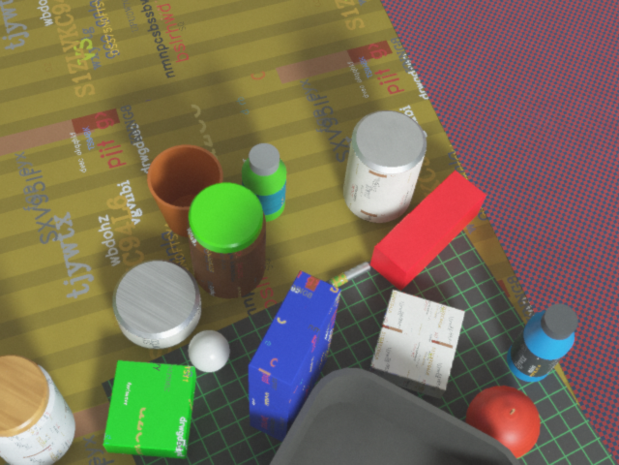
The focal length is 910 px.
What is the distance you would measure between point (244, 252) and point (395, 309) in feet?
0.545

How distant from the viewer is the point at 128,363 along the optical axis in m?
0.860

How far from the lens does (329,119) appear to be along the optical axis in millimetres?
1037

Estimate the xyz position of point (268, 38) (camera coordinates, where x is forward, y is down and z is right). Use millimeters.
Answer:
(1086, -231, -49)

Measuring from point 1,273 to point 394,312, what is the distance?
0.401 meters

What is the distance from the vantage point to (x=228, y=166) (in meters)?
1.002

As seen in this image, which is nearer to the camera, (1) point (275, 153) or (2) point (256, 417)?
(2) point (256, 417)

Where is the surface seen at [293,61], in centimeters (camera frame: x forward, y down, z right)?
(107.2, -20.0, -1.9)

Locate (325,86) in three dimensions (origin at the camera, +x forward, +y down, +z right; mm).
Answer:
(1058, -169, 18)

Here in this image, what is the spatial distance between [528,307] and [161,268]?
1.236ft

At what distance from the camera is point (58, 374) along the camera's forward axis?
2.900ft

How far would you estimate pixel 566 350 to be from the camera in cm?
83.7

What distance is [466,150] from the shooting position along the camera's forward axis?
212.4 cm

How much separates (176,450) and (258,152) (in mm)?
295

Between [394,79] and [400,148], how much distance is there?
199 millimetres

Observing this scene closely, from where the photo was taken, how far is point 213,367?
2.848ft

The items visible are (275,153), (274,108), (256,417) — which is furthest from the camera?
(274,108)

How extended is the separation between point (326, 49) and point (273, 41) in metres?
0.064

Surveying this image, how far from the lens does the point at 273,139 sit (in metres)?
1.020

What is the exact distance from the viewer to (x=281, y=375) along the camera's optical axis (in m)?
0.712

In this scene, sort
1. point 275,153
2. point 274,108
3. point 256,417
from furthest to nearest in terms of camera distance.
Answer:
point 274,108, point 275,153, point 256,417
